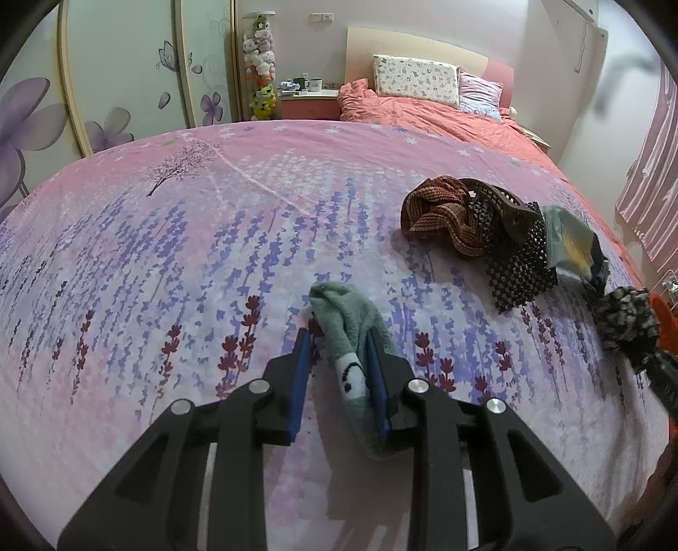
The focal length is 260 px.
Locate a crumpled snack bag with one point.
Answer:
[571,241]

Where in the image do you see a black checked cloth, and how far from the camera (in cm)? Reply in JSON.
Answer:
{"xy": [517, 267], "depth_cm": 15.8}

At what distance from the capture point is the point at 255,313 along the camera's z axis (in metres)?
0.140

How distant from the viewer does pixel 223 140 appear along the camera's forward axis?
0.297m

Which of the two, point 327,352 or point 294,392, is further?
point 327,352

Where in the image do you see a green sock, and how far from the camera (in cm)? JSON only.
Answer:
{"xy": [350, 334], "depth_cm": 12.0}

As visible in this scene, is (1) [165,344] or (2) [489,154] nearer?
(1) [165,344]

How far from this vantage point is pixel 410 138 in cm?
32.2

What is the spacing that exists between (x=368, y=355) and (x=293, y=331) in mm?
47

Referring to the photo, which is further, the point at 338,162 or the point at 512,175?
the point at 512,175

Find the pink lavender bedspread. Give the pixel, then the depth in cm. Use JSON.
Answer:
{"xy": [169, 254], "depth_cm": 16.5}

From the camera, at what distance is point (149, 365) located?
11.2 cm

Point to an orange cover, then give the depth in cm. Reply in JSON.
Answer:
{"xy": [424, 114], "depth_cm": 125.5}

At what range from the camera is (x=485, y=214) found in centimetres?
15.5

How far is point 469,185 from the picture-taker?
18.0 centimetres

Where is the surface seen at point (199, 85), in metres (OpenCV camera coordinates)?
(-0.815, -1.128, 1.052)

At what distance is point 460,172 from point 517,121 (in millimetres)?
2543

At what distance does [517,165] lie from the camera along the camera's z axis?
0.322 m

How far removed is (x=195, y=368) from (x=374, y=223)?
157mm

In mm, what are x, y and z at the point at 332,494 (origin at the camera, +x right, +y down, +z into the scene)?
(-2, 95, 84)

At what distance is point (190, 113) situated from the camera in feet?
3.506

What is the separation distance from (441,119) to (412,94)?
37.8 cm

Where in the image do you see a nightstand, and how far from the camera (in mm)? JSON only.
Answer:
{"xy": [309, 97], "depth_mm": 1470}
